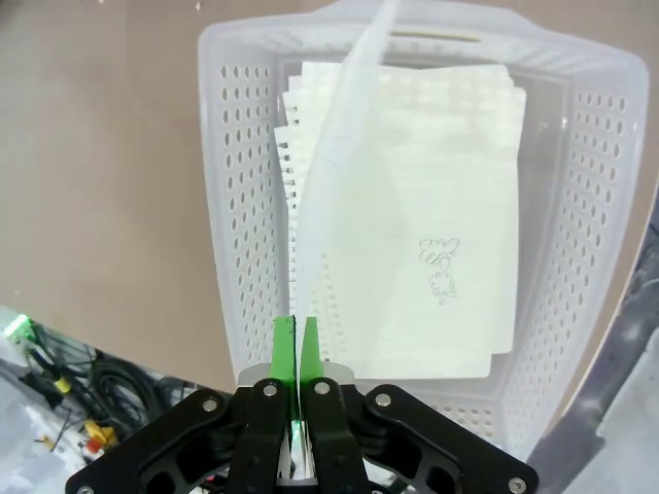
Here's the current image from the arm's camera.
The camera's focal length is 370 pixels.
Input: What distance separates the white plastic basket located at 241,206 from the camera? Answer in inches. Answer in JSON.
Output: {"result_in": 8}
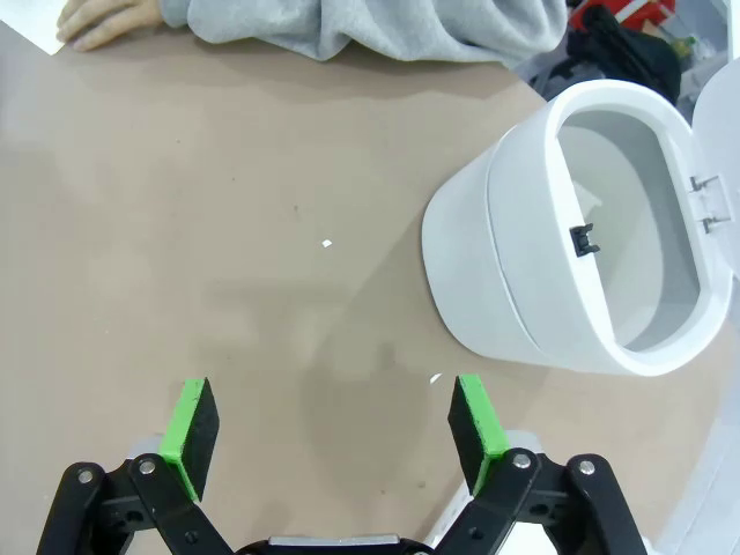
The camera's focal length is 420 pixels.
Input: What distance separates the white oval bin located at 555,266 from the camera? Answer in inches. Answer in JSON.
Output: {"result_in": 6}
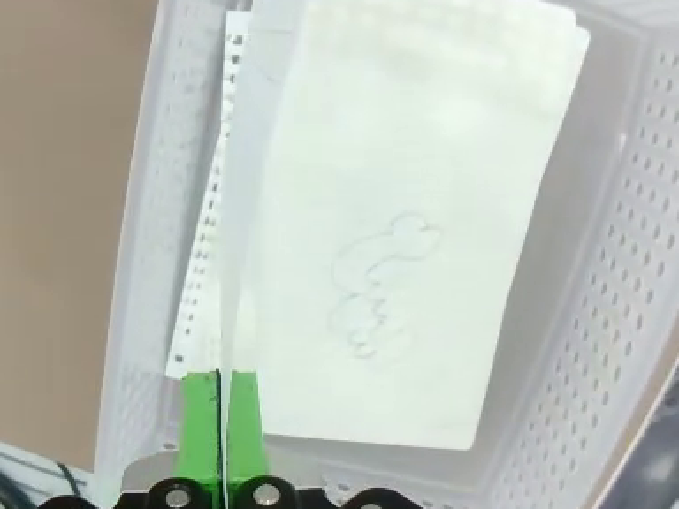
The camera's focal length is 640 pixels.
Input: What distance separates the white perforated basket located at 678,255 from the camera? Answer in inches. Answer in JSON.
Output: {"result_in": 9}
